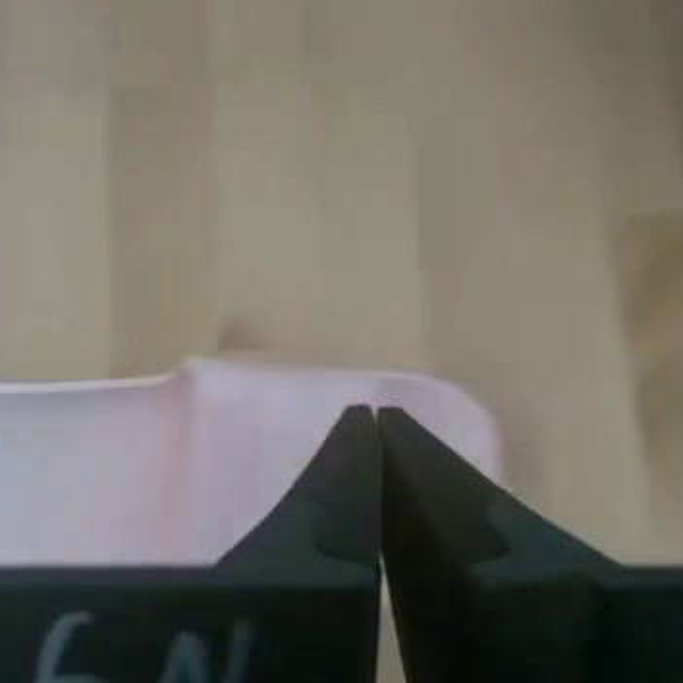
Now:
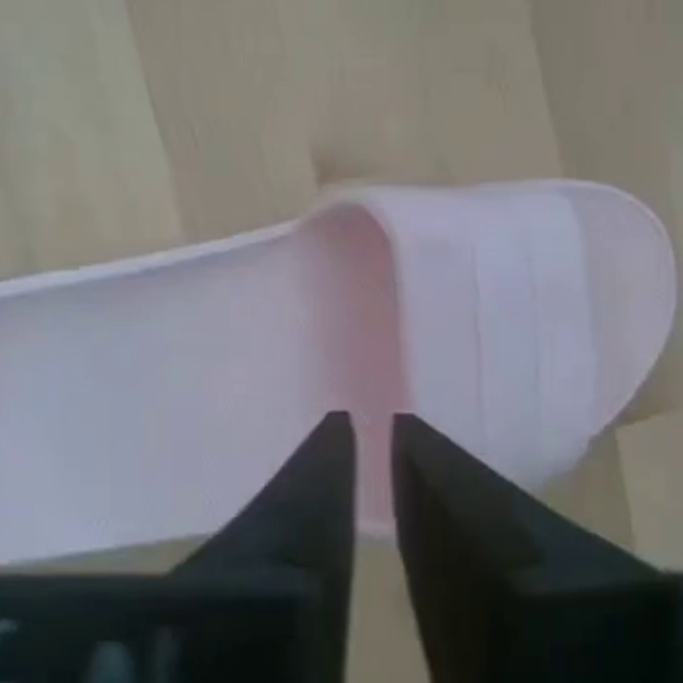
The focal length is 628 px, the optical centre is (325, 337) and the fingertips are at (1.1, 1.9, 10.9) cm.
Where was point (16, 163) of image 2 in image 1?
[7, 306]
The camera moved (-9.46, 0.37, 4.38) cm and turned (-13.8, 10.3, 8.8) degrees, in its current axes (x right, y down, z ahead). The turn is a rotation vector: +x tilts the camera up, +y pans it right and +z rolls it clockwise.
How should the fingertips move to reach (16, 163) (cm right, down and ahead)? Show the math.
Same point in image 1: (7, 306)
Lens distortion: small
With the camera's turn undone = (7, 306) rotated by (13.8, -10.3, -8.8) degrees = (-180, 204)
Disparity in x = -180 − 16 = -196 px
Pixels from centre = -180 − 325 = -505 px
Depth = (focal length × move right − pixels from centre × move ahead) / disparity = (628 × (-9.46) − (-505) × 4.38) / (-196) = (-5940.88 − (-2211.9)) / (-196) = -3728.98 / (-196) = 19.0 cm
Right of the camera = (x − centre x) × depth / focal length = (16 − 325) × 19.0 / 628 = -9.3 cm
Down from the camera = (y − centre y) × depth / focal length = (163 − 337) × 19.0 / 628 = -5.3 cm
Offset = (right, down, depth) − fingertips = (-9.3, -5.3, 19.0) − (1.1, 1.9, 10.9) = (-10.4, -7.2, 8.1) cm
Is that point where the fingertips would close? no
